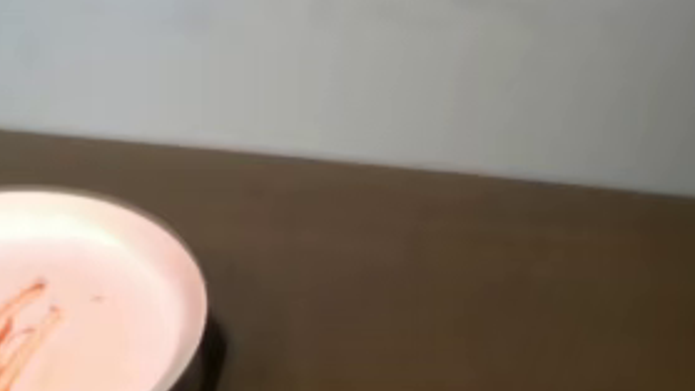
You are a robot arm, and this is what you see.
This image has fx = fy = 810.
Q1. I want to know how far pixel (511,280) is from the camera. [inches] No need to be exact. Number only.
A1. 20

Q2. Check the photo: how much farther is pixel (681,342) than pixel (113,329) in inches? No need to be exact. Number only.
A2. 3

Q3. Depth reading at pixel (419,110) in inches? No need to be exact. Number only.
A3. 24

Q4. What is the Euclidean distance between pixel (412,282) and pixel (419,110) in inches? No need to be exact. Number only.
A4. 7

